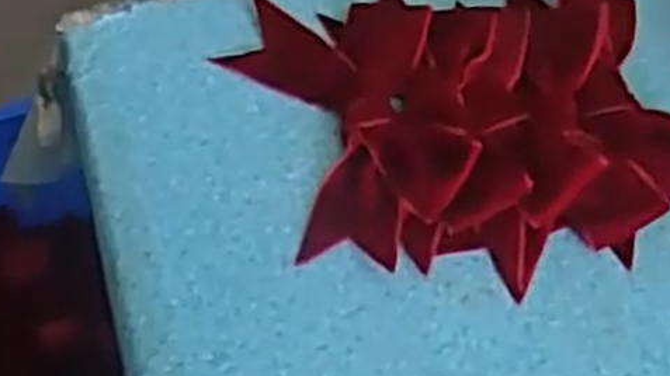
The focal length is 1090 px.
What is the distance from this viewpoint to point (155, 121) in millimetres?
483

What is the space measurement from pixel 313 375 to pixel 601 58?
0.649 feet

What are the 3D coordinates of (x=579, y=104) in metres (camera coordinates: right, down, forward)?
(0.109, -0.037, 0.485)

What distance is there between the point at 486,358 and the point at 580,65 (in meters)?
0.14

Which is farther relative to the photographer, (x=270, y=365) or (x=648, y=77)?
(x=648, y=77)

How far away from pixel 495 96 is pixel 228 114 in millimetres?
120

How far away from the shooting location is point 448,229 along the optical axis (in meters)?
0.45

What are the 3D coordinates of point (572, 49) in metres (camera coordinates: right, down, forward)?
(0.107, -0.063, 0.489)

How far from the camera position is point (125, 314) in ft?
1.42

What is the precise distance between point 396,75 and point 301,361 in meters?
0.14

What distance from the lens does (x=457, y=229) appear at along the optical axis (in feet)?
1.49

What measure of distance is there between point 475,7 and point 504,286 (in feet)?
0.49

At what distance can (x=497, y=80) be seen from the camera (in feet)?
1.60

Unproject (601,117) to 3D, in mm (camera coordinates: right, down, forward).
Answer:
(119, -32, 485)

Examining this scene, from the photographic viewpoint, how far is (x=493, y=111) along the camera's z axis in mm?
480

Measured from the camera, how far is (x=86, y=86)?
0.49 m

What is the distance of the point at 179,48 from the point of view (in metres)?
0.50

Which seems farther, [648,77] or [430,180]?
[648,77]

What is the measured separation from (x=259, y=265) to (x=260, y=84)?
3.62 inches

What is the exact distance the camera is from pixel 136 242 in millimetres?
450
